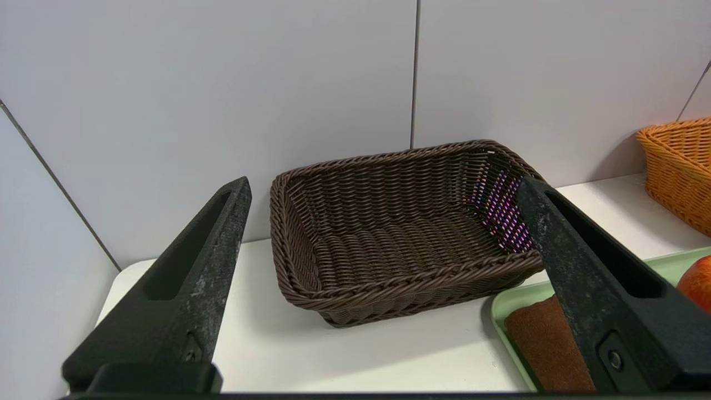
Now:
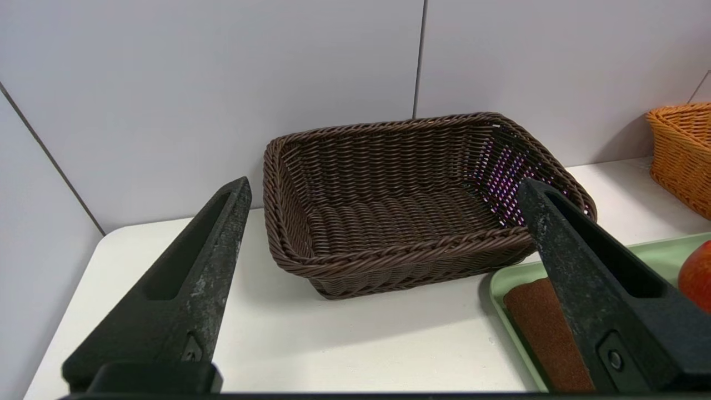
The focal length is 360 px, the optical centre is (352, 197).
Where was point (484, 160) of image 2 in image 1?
[481, 185]
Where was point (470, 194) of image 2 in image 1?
[470, 218]
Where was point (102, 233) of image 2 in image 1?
[118, 269]
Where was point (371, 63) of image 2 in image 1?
[368, 101]
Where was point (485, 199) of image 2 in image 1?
[484, 222]
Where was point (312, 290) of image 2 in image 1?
[319, 319]
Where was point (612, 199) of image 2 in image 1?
[609, 217]
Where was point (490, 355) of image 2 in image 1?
[493, 379]
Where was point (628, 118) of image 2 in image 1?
[619, 137]
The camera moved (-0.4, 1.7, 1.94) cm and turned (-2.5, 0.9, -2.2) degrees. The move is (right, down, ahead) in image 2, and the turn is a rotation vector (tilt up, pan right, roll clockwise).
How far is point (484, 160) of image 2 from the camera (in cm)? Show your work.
Match in image 1: (481, 185)
Lens distortion: small
Without the rotation = (481, 185) rotated by (2.5, -0.9, 2.2) degrees = (476, 174)
Disparity in y = 174 - 160 = 14 px
Pixels from centre = 174 - 197 = -23 px
Depth = (focal length * move down - pixels from centre * move ahead) / disparity = (360 * 1.7 - (-23) * 1.94) / 14 = (612 - (-44.62)) / 14 = 656.62 / 14 = 46.9 cm
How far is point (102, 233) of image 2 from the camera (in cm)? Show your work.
Match in image 1: (118, 269)
Lens distortion: small
Without the rotation = (118, 269) rotated by (2.5, -0.9, 2.2) degrees = (109, 244)
Disparity in y = 244 - 233 = 11 px
Pixels from centre = 244 - 197 = 47 px
Depth = (focal length * move down - pixels from centre * move ahead) / disparity = (360 * 1.7 - 47 * 1.94) / 11 = (612 - 91.18) / 11 = 520.82 / 11 = 47.3 cm
